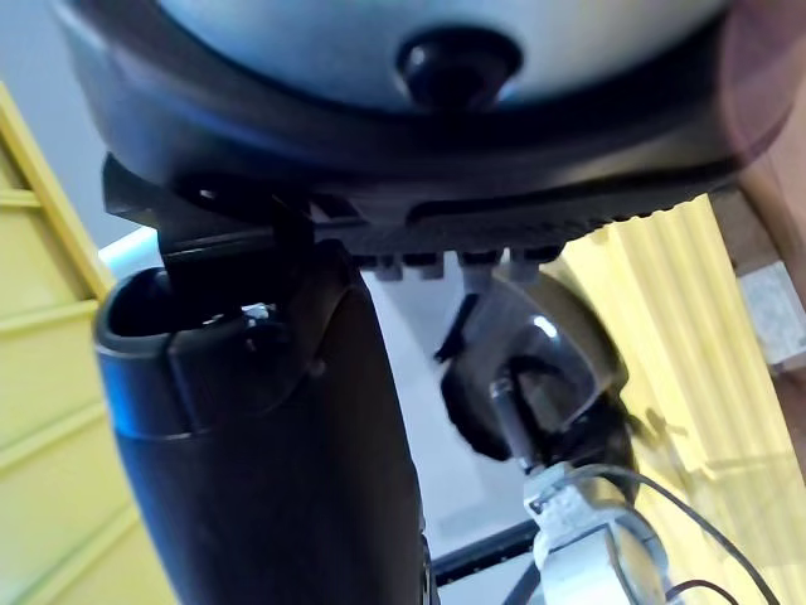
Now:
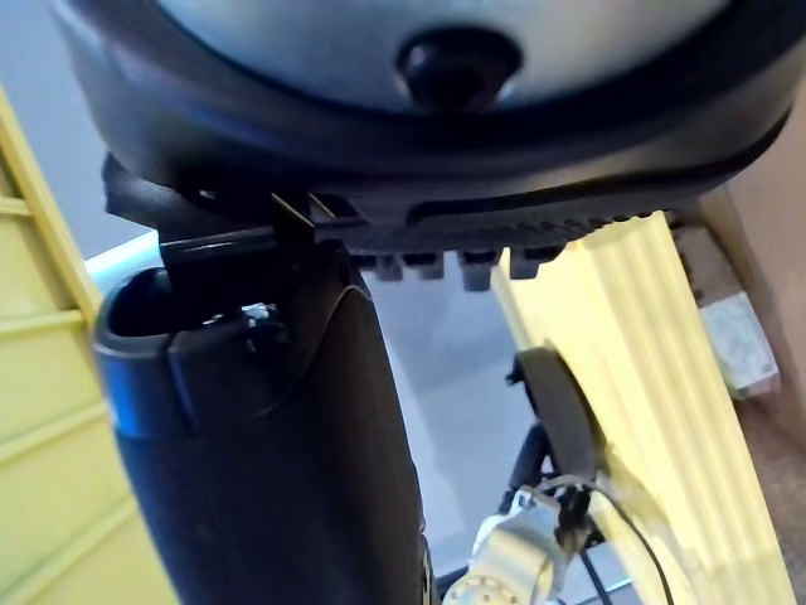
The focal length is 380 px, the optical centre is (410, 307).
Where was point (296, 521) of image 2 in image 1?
on the gripper
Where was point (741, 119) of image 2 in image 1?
on the gripper
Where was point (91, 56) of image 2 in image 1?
on the gripper
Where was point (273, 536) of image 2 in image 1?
on the gripper
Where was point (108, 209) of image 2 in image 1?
on the gripper
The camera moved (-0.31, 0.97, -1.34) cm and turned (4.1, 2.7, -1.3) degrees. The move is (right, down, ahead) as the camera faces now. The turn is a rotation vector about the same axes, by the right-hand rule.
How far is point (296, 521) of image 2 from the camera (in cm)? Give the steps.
In image 1: it moves with the camera, so can't triangulate
Depth ≈ 6.0 cm
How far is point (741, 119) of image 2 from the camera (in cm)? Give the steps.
In image 1: it moves with the camera, so can't triangulate
Depth ≈ 5.3 cm
